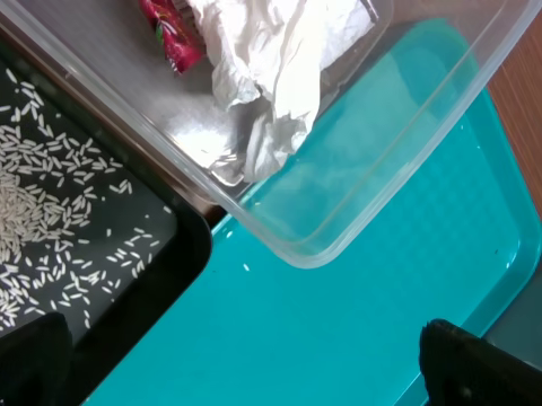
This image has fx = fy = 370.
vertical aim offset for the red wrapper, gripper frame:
Up 6 cm
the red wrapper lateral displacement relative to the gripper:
Left 3 cm
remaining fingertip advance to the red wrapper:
10 cm
